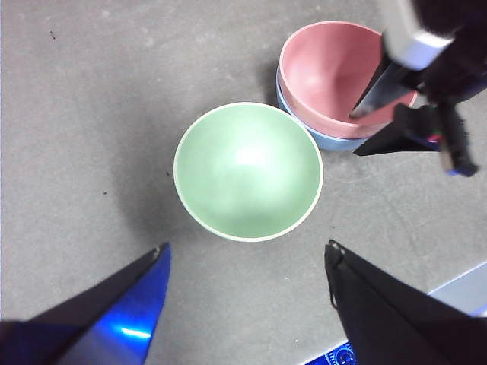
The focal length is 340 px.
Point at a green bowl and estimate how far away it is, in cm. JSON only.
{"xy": [249, 167], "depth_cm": 42.0}
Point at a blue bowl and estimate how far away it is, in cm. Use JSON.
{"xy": [327, 142], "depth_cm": 37.8}
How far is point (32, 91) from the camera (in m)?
0.449
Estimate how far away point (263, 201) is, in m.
0.398
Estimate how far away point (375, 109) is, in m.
0.353
